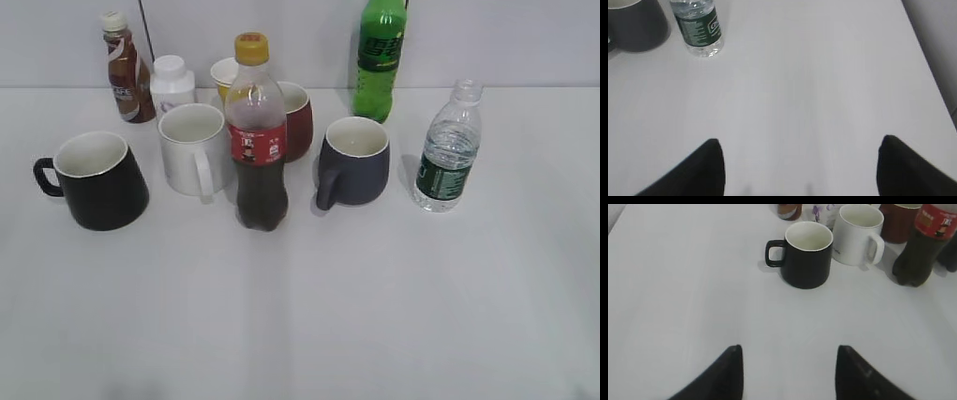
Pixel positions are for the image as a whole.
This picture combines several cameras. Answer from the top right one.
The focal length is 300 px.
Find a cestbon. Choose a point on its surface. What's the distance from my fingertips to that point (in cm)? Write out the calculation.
Where the fingertips would meet: pixel (802, 161), depth ≈ 12.1 cm
Cestbon: pixel (693, 14), depth ≈ 40.4 cm
Ahead = object depth - fingertip depth = 40.4 - 12.1 = 28.3 cm
Right of the fingertips ≈ -14.8 cm
Down from the fingertips ≈ -13.7 cm
Straight-line distance = sqrt(ahead^2 + right^2 + down^2) = sqrt(28.3^2 + (-14.8)^2 + (-13.7)^2) = 34.8 cm
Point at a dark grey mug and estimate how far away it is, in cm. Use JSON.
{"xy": [633, 14], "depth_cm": 40.2}
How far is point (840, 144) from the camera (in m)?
0.389
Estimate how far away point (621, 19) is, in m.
0.398
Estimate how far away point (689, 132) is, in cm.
39.4
